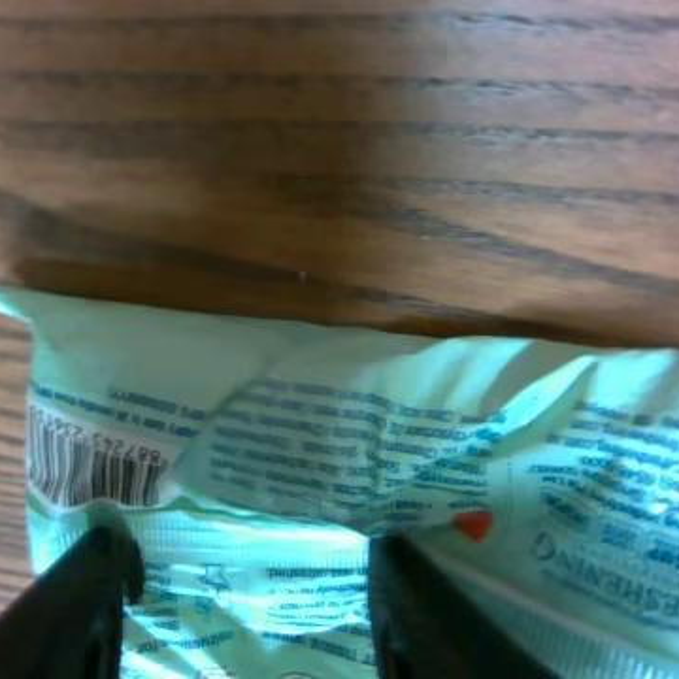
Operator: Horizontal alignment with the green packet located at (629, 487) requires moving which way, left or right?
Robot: right
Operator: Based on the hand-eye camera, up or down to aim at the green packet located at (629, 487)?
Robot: up
